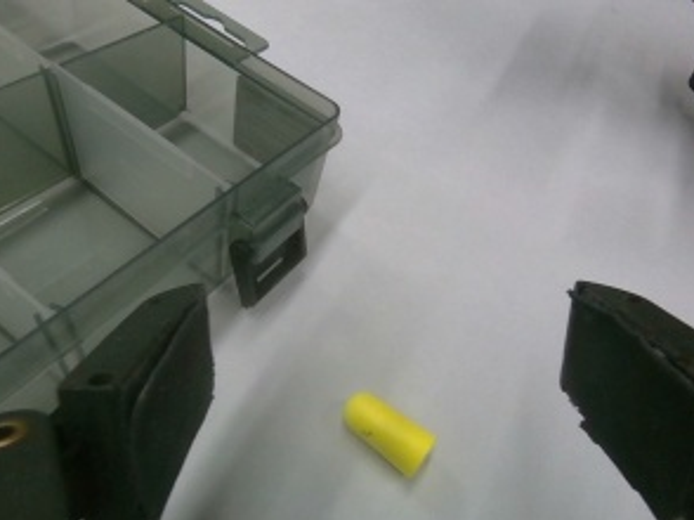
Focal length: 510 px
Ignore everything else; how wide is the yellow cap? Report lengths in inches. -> It measures about 0.5 inches.
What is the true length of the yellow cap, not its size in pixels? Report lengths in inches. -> I'd put the yellow cap at 0.9 inches.
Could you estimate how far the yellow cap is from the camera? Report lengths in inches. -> Roughly 5.1 inches from the viewpoint.
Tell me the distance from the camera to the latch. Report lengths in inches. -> Somewhere near 5.4 inches.
